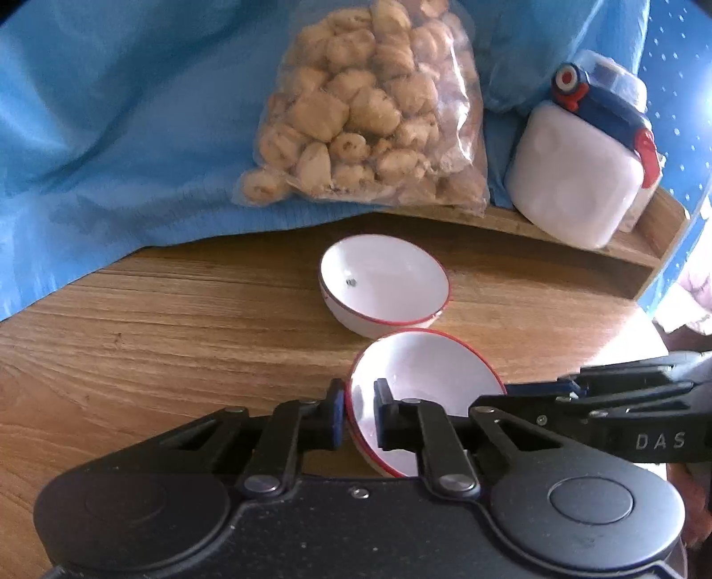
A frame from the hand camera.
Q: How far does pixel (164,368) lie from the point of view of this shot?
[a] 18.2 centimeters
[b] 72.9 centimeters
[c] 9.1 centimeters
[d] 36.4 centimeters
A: [a] 18.2 centimeters
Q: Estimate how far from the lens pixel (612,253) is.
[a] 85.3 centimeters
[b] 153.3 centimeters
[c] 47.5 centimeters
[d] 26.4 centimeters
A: [d] 26.4 centimeters
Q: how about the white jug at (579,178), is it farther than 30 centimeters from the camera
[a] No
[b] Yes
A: [a] No
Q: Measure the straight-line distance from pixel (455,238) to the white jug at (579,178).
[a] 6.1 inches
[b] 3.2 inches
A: [a] 6.1 inches
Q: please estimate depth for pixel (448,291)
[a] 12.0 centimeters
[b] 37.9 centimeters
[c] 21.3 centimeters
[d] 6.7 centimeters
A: [c] 21.3 centimeters
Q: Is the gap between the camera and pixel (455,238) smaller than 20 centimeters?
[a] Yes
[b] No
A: [b] No
